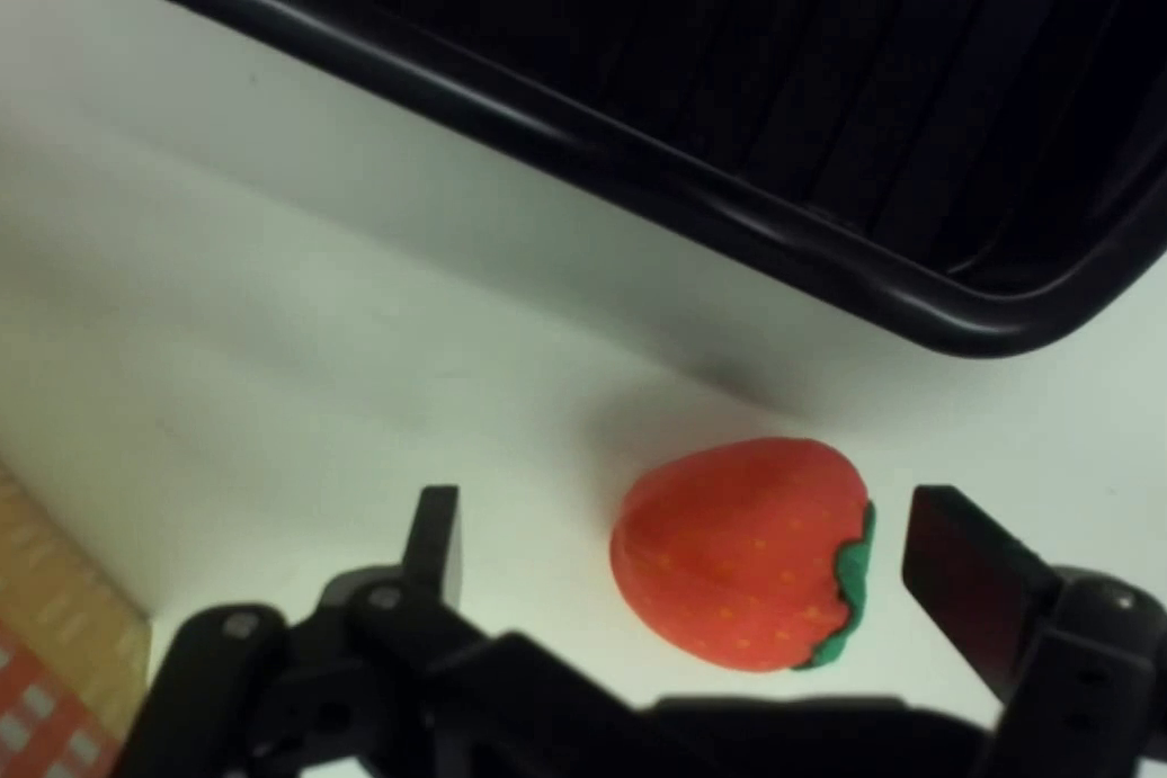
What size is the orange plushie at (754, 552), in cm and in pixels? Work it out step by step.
Real size: about 5.1 cm
Edge pixels: (610, 535), (868, 566)
Size in pixels = sqrt((868 - 610)^2 + (566 - 535)^2) = 260 px
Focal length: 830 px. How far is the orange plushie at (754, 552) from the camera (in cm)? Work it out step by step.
Distance = focal length * real size / size in pixels = 830 * 5.1 / 260 = 16.3 cm
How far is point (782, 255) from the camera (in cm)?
16.0
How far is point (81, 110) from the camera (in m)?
0.181
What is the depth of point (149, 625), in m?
0.204
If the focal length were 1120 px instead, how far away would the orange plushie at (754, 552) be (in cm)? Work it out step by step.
Distance = focal length * real size / size in pixels = 1120 * 5.1 / 260 = 22.0 cm
